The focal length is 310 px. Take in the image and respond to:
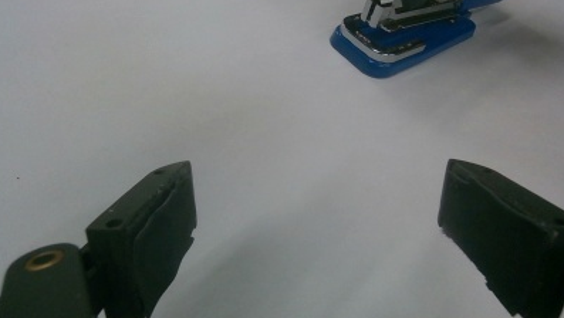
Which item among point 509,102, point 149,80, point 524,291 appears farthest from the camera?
point 509,102

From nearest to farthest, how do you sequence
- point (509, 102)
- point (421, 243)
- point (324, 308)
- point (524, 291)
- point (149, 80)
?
point (524, 291) → point (324, 308) → point (421, 243) → point (149, 80) → point (509, 102)

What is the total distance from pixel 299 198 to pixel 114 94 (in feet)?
0.402

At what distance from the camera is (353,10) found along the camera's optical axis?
0.271 metres

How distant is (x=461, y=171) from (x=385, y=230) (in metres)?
0.073

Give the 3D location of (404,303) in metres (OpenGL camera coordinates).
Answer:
(0.052, -0.062, -0.130)

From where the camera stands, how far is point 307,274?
5.21 inches

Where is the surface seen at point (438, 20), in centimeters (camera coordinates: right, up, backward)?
(12.3, 10.9, -23.9)

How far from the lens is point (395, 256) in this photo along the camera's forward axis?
5.59 inches

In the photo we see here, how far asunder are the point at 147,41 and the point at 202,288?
0.169 meters

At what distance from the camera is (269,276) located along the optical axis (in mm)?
130

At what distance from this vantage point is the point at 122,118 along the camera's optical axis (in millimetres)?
169

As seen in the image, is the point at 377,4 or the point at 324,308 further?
the point at 377,4

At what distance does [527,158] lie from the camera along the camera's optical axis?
0.190 meters

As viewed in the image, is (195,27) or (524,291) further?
(195,27)

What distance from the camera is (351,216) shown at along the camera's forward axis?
15.1 centimetres

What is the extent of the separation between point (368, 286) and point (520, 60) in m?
0.253

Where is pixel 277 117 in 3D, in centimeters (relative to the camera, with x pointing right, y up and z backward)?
(-0.2, 2.5, -18.4)

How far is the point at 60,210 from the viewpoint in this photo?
0.445 ft

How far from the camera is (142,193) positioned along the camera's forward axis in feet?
0.247

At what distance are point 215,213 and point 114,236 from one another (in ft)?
0.271

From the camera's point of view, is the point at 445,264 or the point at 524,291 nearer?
the point at 524,291

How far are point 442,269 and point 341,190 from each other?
0.059 m
